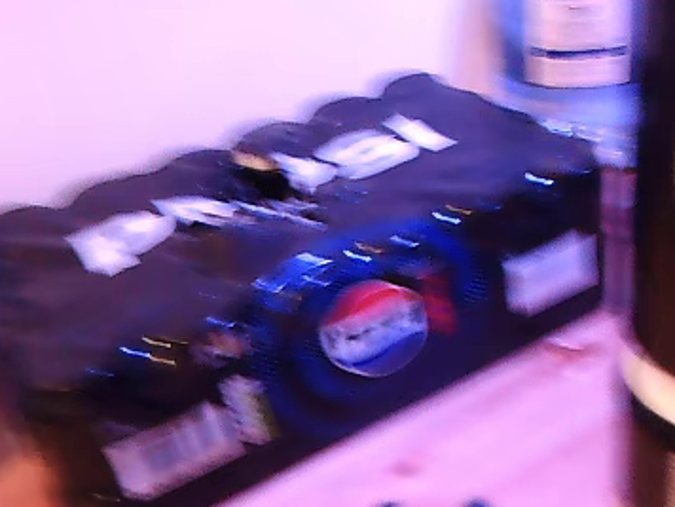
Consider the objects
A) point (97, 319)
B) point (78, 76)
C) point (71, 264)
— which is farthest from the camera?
point (78, 76)

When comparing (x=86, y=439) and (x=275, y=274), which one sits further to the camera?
(x=275, y=274)

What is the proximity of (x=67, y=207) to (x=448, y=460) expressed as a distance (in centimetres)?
31.7

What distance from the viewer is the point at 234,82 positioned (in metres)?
0.709

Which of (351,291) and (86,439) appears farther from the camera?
(351,291)

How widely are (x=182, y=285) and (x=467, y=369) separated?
0.188m

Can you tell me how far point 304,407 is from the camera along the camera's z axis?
1.634 feet

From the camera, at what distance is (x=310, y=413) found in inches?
19.73

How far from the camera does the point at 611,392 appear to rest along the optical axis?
20.68 inches

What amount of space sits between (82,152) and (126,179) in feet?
0.196

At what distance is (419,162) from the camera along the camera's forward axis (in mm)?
584

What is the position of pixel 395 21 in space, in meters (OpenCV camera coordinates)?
(0.050, -0.195, 0.753)

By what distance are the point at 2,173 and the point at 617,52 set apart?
48.5 centimetres

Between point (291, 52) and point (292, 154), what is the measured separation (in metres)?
0.132

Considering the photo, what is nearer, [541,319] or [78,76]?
[541,319]

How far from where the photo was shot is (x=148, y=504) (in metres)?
0.472

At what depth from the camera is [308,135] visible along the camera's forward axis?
0.654m

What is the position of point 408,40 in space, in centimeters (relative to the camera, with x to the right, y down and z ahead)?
(6.3, -18.3, 76.6)

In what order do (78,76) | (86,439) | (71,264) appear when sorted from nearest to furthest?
1. (86,439)
2. (71,264)
3. (78,76)

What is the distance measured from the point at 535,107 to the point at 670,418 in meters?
0.577

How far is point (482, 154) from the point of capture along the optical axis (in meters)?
0.576

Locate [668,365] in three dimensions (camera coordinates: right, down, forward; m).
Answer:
(0.080, 0.027, 0.202)

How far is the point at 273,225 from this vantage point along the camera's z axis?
0.533 m
